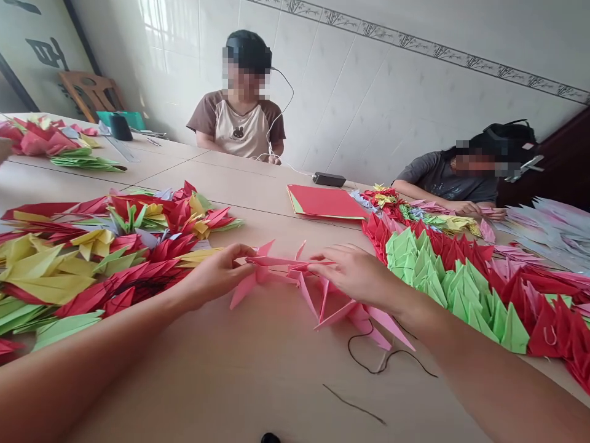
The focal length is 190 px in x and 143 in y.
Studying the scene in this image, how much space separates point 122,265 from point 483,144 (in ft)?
4.510

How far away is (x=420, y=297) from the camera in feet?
0.683

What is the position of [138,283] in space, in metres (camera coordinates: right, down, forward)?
(-0.206, 0.108, 0.248)

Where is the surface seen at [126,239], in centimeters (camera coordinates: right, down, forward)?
(-25.8, 3.6, 29.0)

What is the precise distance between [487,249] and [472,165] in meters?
0.627

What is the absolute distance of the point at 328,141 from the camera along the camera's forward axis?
69.56 inches

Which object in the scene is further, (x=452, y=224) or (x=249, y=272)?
(x=452, y=224)

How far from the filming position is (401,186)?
991 mm

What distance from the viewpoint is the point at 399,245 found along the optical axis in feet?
1.507

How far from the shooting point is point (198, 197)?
0.460 metres

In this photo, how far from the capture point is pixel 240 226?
0.440m

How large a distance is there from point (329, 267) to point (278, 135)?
113.4 centimetres

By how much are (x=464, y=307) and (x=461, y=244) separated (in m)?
0.263

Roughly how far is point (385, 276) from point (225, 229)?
0.331 metres

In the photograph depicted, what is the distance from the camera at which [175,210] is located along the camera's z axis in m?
0.404

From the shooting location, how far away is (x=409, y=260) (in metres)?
0.411

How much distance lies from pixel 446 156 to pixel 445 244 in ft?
2.877

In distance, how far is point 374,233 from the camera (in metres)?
0.518

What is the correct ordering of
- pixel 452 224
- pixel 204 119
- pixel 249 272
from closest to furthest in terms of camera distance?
pixel 249 272, pixel 452 224, pixel 204 119

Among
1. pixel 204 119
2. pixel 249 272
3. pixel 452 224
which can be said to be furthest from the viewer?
pixel 204 119

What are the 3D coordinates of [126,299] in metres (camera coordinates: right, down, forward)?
(-0.198, 0.121, 0.222)
